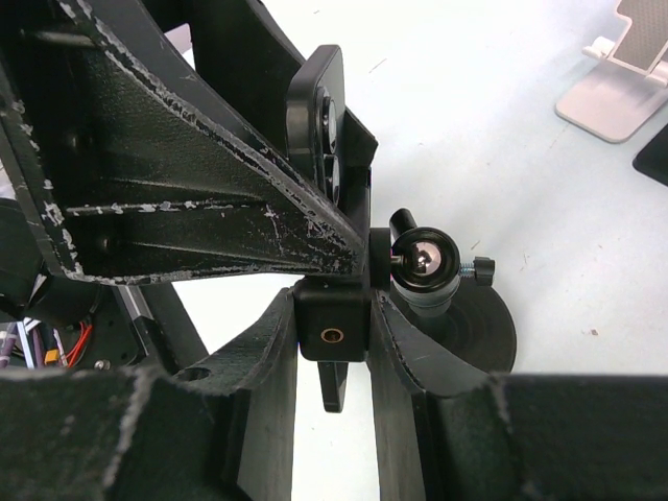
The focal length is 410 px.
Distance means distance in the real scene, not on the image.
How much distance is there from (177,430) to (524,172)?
1.193 ft

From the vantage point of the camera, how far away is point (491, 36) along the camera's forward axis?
0.418m

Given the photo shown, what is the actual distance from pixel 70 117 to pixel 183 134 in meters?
0.026

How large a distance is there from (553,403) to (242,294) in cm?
36.2

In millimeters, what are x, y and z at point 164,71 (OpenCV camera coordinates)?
(-39, -41, 91)

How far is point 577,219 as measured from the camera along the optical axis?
12.58 inches

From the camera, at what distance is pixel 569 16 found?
401 millimetres

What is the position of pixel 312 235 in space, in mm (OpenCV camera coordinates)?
(-7, -5, 114)

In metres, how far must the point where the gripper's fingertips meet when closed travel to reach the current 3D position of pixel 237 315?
0.243

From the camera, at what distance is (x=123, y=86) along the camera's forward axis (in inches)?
3.58

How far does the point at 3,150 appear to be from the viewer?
0.290ft

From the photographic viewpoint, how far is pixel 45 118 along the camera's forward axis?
8.9cm

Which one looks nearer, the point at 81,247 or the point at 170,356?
the point at 81,247

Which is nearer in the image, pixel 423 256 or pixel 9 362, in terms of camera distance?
pixel 423 256

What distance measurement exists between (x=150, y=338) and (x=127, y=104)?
330 mm

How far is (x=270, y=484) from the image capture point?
0.081 m

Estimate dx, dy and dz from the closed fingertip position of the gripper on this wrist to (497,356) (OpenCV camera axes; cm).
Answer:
(11.3, 5.6, 13.7)

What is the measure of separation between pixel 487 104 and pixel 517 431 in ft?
1.334

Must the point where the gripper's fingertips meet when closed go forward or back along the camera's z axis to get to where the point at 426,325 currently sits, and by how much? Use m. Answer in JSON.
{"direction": "forward", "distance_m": 0.149}

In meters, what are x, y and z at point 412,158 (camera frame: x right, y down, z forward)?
(0.070, -0.090, 0.385)

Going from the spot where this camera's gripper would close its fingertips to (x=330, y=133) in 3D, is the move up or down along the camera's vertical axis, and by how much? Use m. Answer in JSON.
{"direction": "up", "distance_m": 0.055}

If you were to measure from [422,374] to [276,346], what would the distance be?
35mm

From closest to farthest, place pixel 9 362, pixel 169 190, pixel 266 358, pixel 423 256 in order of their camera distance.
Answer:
pixel 266 358 → pixel 169 190 → pixel 423 256 → pixel 9 362

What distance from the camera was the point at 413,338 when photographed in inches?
3.88

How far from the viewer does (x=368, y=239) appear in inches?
5.79

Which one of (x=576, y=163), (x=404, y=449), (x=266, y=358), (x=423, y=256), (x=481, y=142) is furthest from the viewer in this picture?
(x=481, y=142)

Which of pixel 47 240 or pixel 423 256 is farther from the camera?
pixel 423 256
